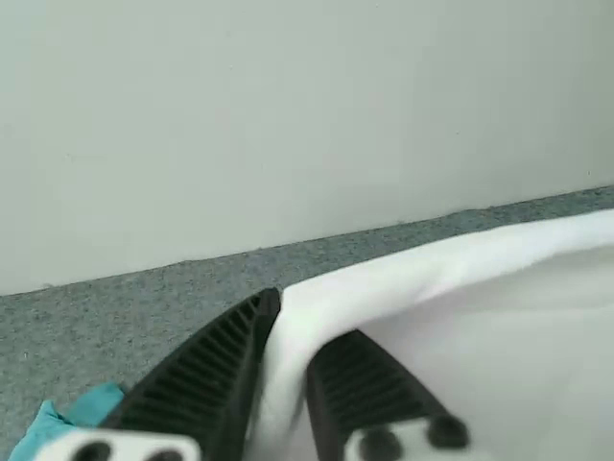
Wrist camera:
Input: How long would a straight line from the spot at (x=368, y=255) to the spot at (x=270, y=211) be in centimetres?
Output: 15.0 cm
Input: Which is closer to the camera if you compare the spot at (x=368, y=255) and the spot at (x=336, y=361)?
Output: The spot at (x=336, y=361)
Input: Length of the straight line joining the spot at (x=336, y=361) and the spot at (x=286, y=53) in centimetres?
Output: 44.7 cm
Input: Kindly provide the distance between the spot at (x=227, y=60) and the spot at (x=83, y=17). Answer in centimetres.
Output: 14.6 cm
Input: What distance separates the spot at (x=270, y=211) from the camera in centimetres?
Output: 59.7 cm
Input: In this picture, how far from the camera is the spot at (x=227, y=60) in centimetres?
Output: 48.0 cm
Input: What's the range from the camera to the spot at (x=2, y=119) in centimetres?
Output: 47.2 cm
Input: Range to the spot at (x=83, y=17) in centimetres?
Output: 43.5 cm
